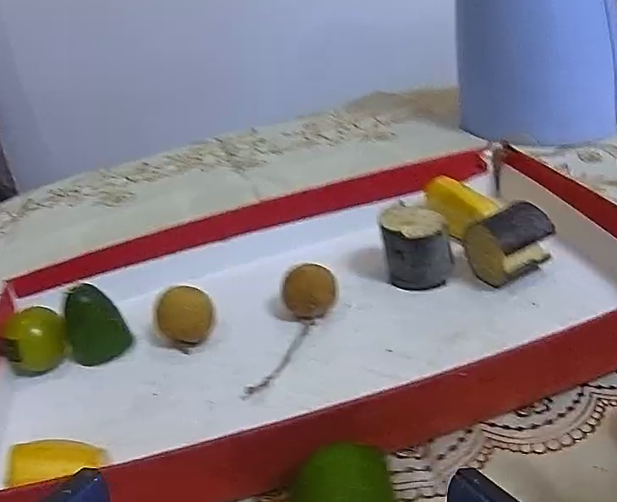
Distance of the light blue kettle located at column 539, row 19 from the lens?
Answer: ~47.3 cm
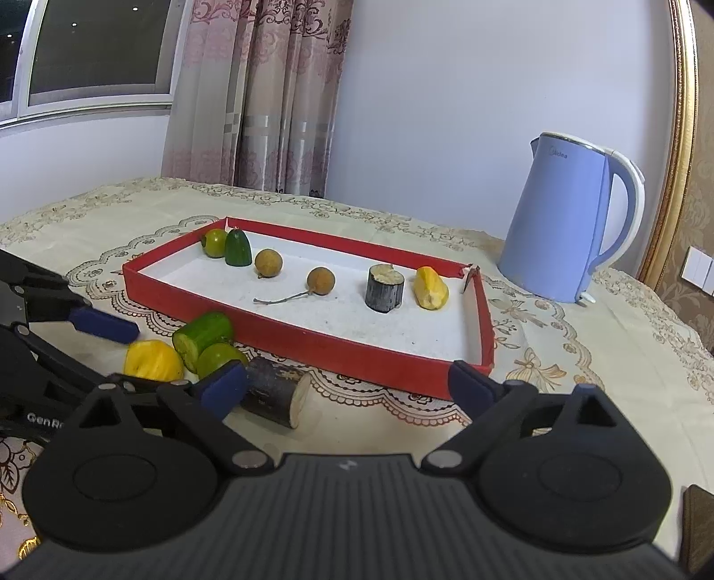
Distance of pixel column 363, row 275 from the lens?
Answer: ~38.5 cm
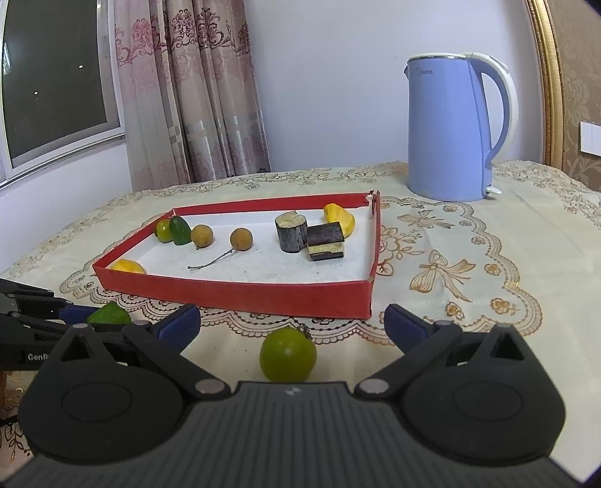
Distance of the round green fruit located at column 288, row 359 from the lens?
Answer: ~15.0 cm
